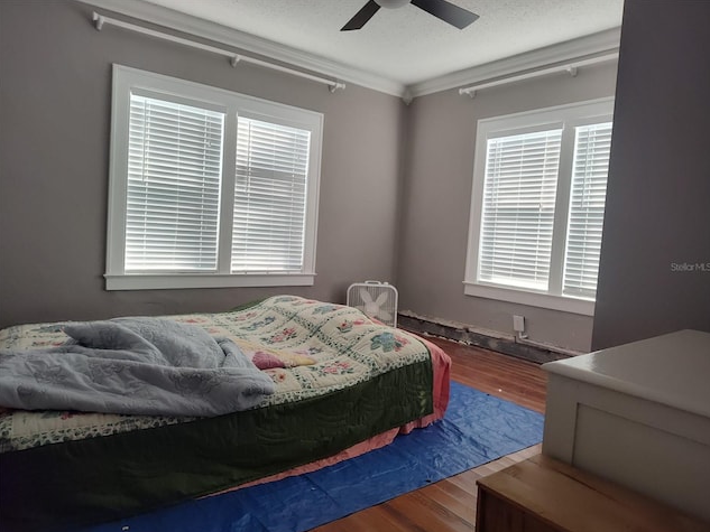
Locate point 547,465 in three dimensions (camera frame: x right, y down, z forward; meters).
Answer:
(0.44, 0.46, 1.07)

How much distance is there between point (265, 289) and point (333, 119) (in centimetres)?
175

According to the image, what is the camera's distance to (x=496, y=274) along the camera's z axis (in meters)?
4.31

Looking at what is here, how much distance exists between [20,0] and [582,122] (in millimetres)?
4003

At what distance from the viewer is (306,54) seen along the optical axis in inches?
163

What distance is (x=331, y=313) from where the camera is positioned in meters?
2.87

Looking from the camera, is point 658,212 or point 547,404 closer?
point 547,404

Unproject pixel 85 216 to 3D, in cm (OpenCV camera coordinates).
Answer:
(-190, -35, 329)

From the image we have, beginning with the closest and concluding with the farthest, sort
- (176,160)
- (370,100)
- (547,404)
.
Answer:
(547,404), (176,160), (370,100)

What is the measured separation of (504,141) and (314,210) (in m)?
1.84

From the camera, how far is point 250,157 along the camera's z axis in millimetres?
3990

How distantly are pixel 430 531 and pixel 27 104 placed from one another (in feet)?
11.2

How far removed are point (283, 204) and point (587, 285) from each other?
104 inches

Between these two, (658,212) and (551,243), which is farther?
(551,243)

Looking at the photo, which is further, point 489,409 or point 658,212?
point 489,409

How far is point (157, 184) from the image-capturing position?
355cm

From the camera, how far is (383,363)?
2.37 m

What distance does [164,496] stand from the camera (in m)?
1.70

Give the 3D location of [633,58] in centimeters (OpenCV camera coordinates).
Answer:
(104, -78, 175)

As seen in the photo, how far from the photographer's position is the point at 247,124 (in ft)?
12.9

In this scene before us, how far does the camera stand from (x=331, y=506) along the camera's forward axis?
1.81 meters

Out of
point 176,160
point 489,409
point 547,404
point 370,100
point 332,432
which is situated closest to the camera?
point 547,404

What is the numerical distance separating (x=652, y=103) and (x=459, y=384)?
2.16 m
